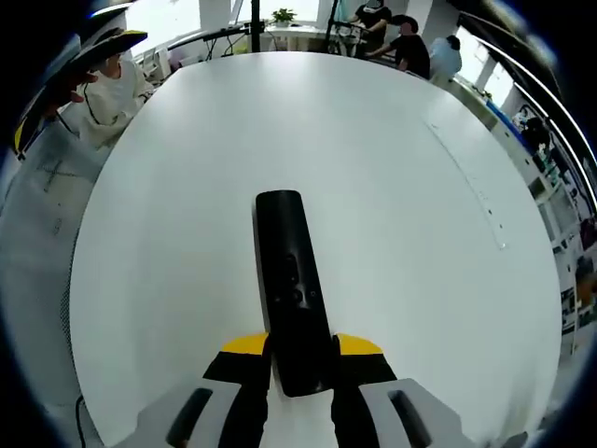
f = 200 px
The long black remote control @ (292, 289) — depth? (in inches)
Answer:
The camera is 4.7 inches from the long black remote control @ (292, 289).
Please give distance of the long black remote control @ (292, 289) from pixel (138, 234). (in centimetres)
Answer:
The distance is about 15.6 centimetres.
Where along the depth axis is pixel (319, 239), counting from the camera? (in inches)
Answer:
Maybe 6.2 inches.
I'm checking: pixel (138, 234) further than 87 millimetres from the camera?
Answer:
Yes
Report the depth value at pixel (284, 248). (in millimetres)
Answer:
It's 131 millimetres away.
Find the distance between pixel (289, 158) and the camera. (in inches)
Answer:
About 7.5 inches from the camera.
